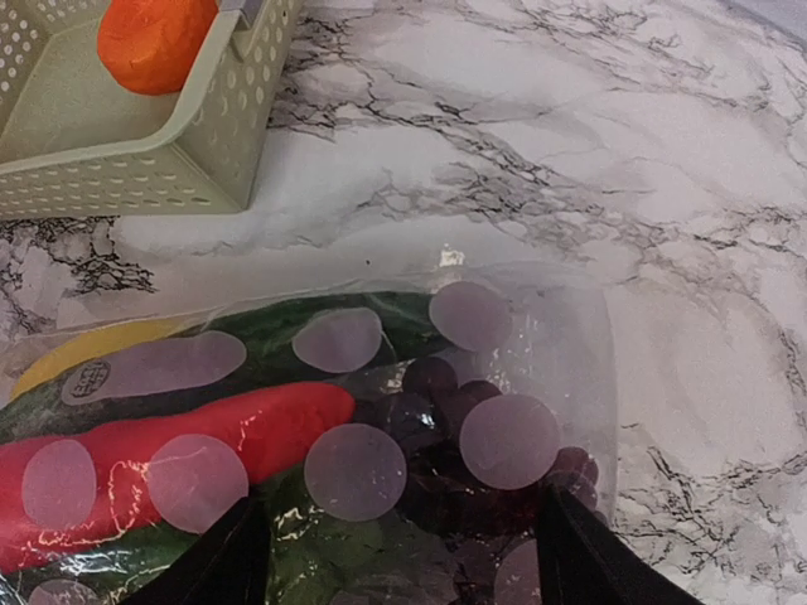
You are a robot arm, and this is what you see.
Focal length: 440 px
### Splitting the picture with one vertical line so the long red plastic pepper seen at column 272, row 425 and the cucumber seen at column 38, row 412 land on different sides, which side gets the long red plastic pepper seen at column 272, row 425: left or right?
right

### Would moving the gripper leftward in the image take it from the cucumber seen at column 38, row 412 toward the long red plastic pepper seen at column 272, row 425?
no

